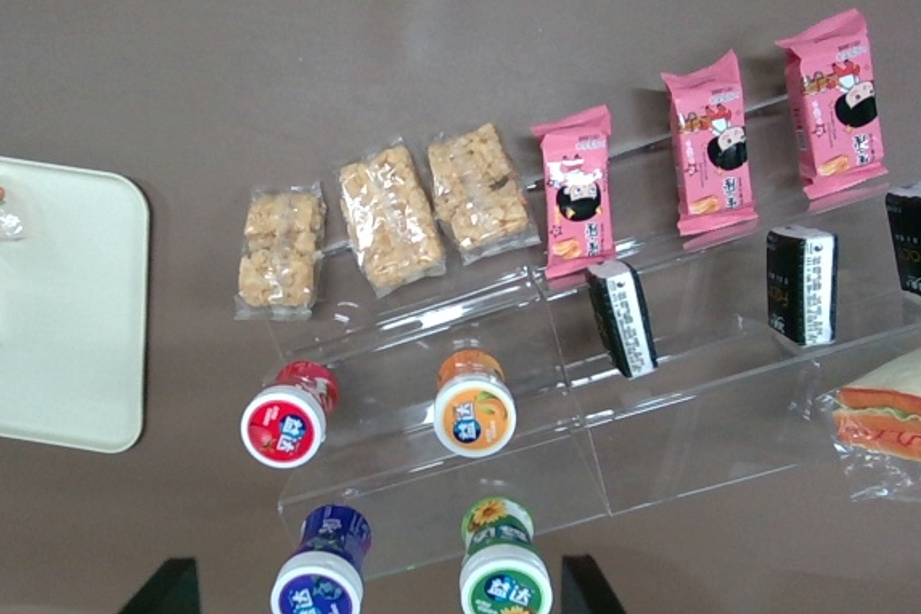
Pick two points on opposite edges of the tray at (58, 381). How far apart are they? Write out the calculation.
Actual size ≈ 26.7 cm
Edges: (18, 438), (27, 162)
Apparent size = √((27 - 18)² + (438 - 162)²) = 276 px
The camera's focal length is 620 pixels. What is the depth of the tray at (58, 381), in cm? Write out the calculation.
Distance = focal length × actual size / apparent size = 620 × 26.7 / 276 = 60.0 cm
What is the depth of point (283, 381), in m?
0.44
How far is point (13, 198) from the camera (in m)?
0.55
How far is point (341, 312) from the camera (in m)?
0.56
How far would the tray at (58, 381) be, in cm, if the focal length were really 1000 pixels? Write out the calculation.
Distance = focal length × actual size / apparent size = 1000 × 26.7 / 276 = 96.7 cm
